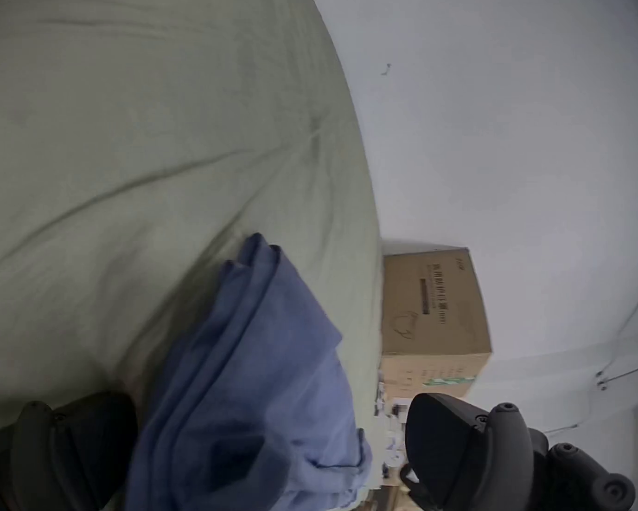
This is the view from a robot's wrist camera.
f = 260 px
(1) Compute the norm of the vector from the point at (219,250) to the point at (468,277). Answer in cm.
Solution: Roughly 135.3 cm
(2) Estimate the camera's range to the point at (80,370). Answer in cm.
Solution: Roughly 5.2 cm
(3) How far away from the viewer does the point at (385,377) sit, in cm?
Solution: Roughly 115.9 cm
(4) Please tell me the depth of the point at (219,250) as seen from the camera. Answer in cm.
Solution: Roughly 13.0 cm
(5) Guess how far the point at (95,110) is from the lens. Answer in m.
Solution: Roughly 0.061 m
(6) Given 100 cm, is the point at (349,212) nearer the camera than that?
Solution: Yes
